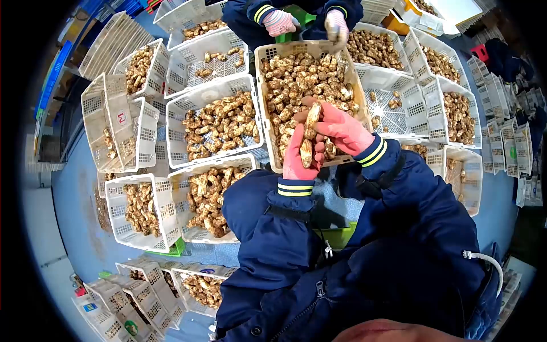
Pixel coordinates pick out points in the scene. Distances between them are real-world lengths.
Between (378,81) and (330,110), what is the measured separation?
2.325 feet

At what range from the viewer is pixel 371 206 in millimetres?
458

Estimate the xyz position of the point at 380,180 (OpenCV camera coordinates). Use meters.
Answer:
(0.197, 0.021, 0.330)

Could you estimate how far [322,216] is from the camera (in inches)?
43.06

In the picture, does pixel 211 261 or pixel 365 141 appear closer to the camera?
pixel 365 141

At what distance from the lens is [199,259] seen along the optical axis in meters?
0.840

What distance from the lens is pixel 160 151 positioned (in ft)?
2.643

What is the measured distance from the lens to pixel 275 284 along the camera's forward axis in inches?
10.56

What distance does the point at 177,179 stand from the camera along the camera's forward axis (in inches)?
28.87

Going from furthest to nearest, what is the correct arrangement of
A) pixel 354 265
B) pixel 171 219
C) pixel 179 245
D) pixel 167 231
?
1. pixel 179 245
2. pixel 171 219
3. pixel 167 231
4. pixel 354 265

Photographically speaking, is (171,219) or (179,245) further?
(179,245)

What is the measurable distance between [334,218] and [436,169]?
0.707 meters

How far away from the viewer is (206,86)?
2.279 feet

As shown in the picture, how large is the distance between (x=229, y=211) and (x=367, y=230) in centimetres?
37.9

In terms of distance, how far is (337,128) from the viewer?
299 mm

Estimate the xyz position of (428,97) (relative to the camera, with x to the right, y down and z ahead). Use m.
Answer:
(0.710, -0.368, 0.598)

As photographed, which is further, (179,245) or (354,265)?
(179,245)

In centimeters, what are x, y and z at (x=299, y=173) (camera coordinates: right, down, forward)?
(2.5, 0.4, 33.7)

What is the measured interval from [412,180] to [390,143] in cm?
8.7

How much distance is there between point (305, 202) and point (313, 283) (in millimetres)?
152

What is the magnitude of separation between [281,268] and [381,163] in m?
0.277

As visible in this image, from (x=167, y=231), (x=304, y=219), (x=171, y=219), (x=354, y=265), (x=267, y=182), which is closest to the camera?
(x=354, y=265)

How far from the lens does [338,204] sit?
33.69 inches
